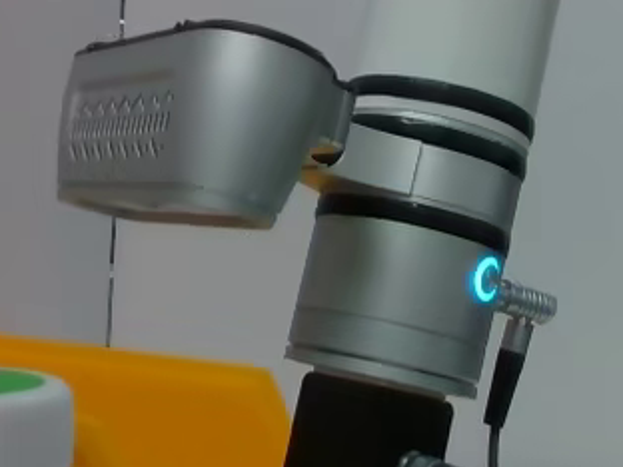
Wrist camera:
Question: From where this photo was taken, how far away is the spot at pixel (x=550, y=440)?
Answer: 0.81 metres or so.

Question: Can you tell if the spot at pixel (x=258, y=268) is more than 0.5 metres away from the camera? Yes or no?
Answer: yes

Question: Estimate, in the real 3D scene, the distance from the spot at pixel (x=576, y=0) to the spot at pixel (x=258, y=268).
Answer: ~0.28 metres

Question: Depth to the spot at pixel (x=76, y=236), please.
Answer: The spot at pixel (x=76, y=236) sits about 0.86 metres away.

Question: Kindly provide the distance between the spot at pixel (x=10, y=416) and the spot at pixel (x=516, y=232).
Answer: Roughly 0.66 metres.

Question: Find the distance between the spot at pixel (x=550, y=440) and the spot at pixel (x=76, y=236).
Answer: Best guess: 0.36 metres.

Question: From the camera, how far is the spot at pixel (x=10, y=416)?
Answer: Looks like 0.17 metres.

